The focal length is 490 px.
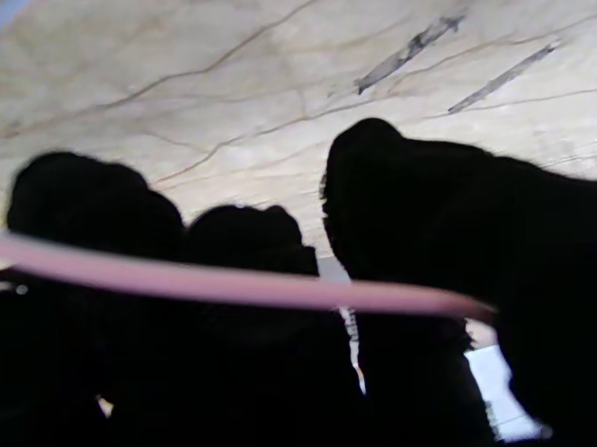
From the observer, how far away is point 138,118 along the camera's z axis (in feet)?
0.499

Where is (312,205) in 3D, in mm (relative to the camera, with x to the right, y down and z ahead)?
(9, -11, 292)

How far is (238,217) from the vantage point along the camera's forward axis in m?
0.092

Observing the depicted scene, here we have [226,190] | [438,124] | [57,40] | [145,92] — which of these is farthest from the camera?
[226,190]

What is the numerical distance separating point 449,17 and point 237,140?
85 millimetres

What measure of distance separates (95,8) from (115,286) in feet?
0.203

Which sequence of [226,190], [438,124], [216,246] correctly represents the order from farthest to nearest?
[226,190], [438,124], [216,246]

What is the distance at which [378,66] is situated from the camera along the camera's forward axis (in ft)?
0.500

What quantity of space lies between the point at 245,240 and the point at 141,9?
5.9cm

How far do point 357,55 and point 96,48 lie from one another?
7.1cm

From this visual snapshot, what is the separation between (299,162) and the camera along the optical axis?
0.718ft

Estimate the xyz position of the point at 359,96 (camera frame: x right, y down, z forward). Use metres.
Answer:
(0.021, -0.044, 0.169)

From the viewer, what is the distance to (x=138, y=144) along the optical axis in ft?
0.551

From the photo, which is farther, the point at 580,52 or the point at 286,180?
the point at 286,180

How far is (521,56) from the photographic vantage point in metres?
0.165

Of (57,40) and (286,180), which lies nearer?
(57,40)

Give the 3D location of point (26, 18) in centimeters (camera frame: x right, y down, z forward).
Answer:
(-5.7, -4.3, 10.4)

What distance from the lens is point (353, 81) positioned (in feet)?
0.514

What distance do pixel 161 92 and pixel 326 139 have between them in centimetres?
7.6

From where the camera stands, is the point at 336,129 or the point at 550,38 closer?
the point at 550,38

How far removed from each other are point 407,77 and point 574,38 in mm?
57

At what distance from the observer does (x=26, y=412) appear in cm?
8.0

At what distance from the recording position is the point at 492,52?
0.520 ft
